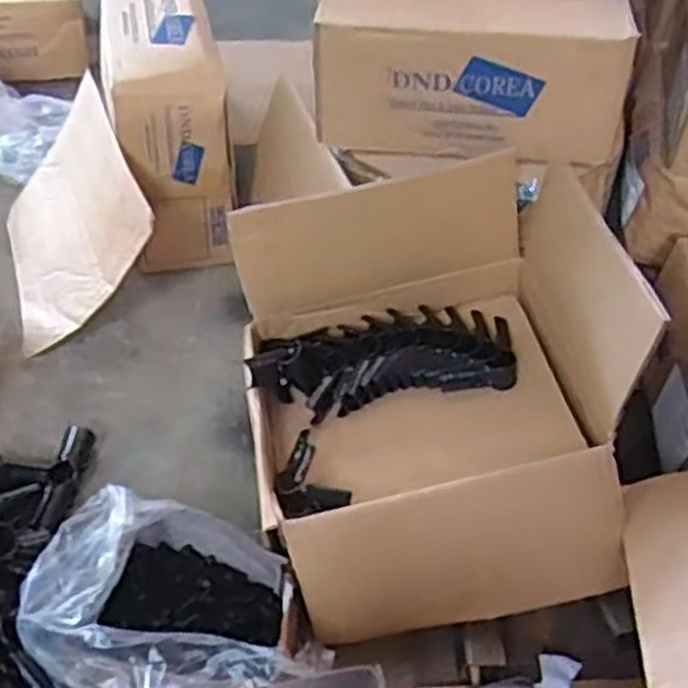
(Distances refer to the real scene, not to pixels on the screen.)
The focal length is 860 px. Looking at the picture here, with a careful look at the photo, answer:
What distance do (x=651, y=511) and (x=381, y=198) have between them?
0.41 m

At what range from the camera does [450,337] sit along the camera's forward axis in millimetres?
948

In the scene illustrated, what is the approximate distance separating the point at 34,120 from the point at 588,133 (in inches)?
35.02

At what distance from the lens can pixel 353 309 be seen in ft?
3.27

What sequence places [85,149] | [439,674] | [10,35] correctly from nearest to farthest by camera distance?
[439,674]
[85,149]
[10,35]

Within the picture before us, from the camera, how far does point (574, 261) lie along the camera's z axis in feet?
2.76

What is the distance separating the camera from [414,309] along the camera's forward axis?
1007 millimetres

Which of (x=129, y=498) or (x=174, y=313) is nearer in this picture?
(x=129, y=498)

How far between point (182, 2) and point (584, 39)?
0.59m

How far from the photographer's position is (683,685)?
0.66 meters

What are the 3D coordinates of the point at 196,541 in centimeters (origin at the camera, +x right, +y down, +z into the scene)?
(-14.5, 19.4, 84.1)

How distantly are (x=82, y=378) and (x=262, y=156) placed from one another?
39.5 cm

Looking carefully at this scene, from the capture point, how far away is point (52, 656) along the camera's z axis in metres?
0.69

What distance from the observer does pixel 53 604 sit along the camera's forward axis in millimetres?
717

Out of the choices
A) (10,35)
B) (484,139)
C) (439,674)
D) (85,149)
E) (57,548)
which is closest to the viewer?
(57,548)

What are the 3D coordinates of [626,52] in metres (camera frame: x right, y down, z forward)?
(0.280, -0.288, 0.856)

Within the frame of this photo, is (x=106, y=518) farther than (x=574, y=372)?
No

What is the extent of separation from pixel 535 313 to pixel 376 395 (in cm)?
20.8

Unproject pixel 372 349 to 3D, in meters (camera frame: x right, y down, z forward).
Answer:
(0.031, 0.006, 0.942)

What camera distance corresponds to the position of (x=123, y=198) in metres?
1.04

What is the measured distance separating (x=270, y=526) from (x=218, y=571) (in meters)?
0.10

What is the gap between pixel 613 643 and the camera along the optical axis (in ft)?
2.61

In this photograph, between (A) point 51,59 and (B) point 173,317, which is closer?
(B) point 173,317
